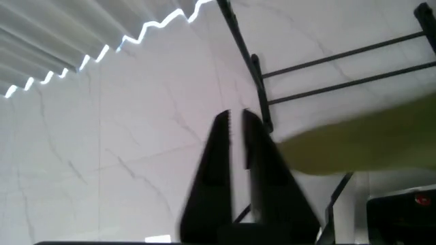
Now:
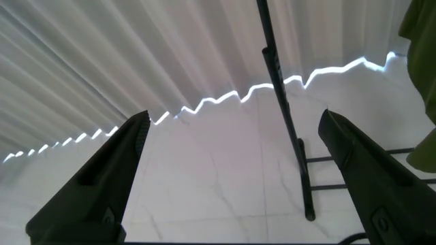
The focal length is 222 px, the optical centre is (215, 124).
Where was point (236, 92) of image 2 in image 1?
[181, 11]
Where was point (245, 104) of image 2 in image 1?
[194, 23]
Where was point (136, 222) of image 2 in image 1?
[104, 166]
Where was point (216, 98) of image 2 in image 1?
[159, 21]
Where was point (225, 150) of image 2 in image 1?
[180, 79]
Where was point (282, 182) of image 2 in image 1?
[241, 102]
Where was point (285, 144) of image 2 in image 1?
[240, 63]
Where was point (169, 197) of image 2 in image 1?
[132, 137]
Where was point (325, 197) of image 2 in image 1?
[281, 108]
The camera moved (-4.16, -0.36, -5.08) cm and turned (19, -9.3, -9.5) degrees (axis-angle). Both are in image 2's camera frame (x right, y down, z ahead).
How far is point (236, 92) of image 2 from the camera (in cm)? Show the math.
In image 1: (181, 11)
Lens distortion: small
With the camera's turn undone = (181, 11) rotated by (-19, 9.3, 9.5) degrees = (230, 92)
Shift in x = 230 − 236 = -6 px, too small to triangulate
Depth ≈ 152.7 cm
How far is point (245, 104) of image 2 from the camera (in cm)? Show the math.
In image 1: (194, 23)
Lens distortion: small
With the camera's turn undone = (194, 23) rotated by (-19, 9.3, 9.5) degrees = (240, 103)
Shift in x = 240 − 245 = -5 px, too small to triangulate
Depth ≈ 147.8 cm
